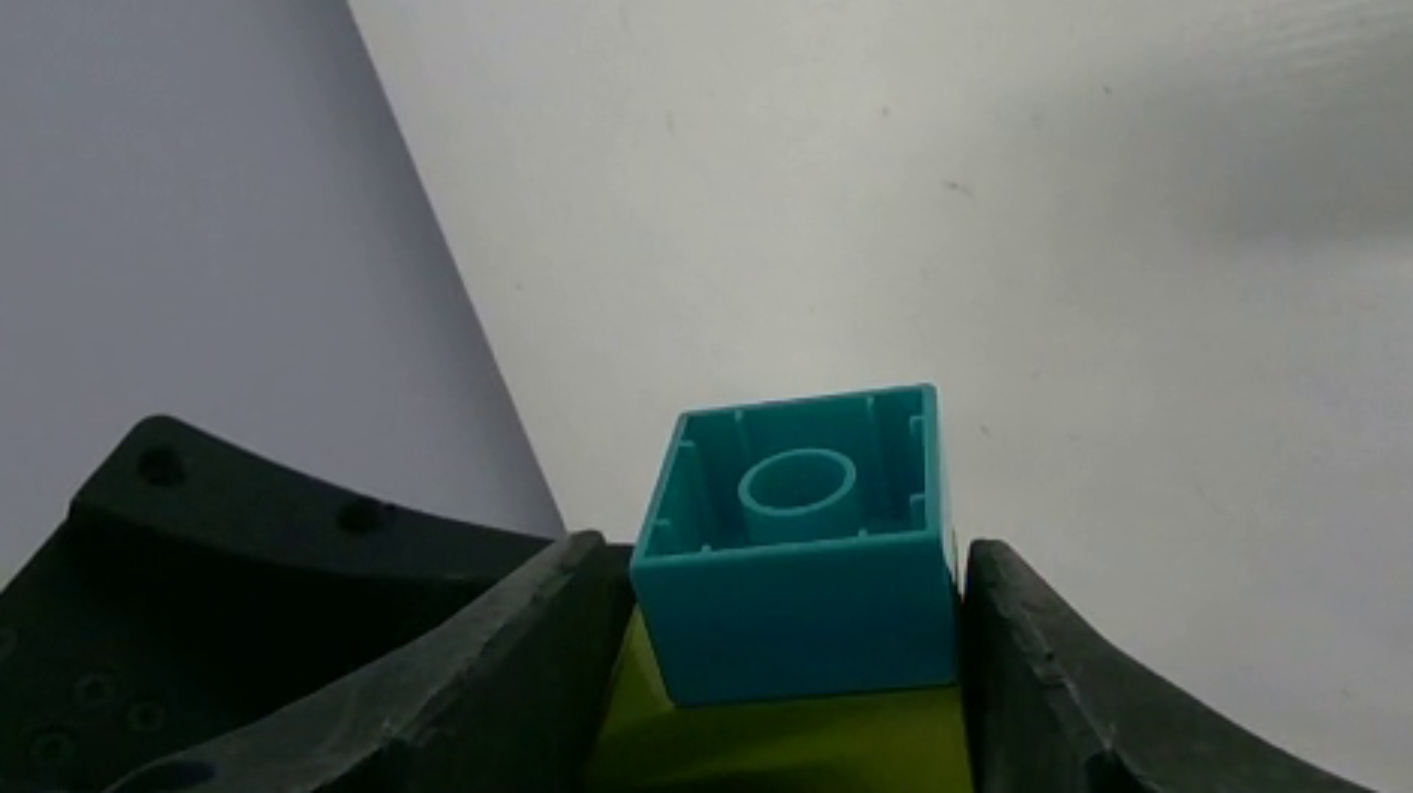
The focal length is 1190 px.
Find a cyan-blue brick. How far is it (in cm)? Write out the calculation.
Position in the image: (799, 547)
Opposite edges: (635, 561), (950, 534)
Span in the image = √((950 − 635)² + (561 − 534)²) = 316 px
Actual span ≈ 3.3 cm
Distance from the camera = focal length × actual span ÷ span in the image = 1190 × 3.3 ÷ 316 = 12.4 cm
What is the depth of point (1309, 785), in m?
0.07
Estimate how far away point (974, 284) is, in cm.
33.2
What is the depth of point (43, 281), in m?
0.60
